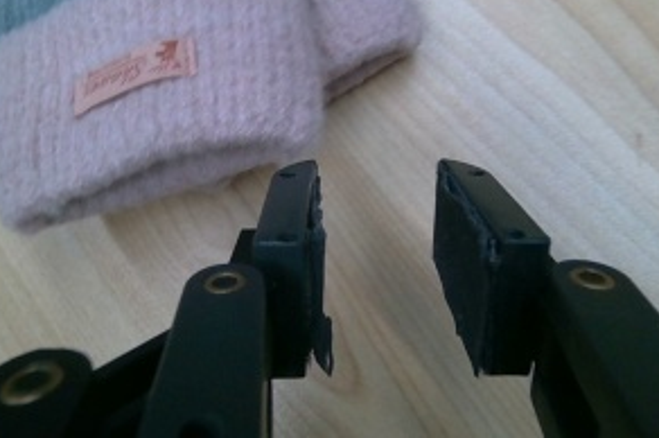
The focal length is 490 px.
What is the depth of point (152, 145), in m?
0.10
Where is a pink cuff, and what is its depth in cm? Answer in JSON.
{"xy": [152, 123], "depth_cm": 10.4}
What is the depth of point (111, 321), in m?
0.13
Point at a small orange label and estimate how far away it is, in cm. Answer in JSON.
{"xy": [136, 80], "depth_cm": 10.8}
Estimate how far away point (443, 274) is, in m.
0.10
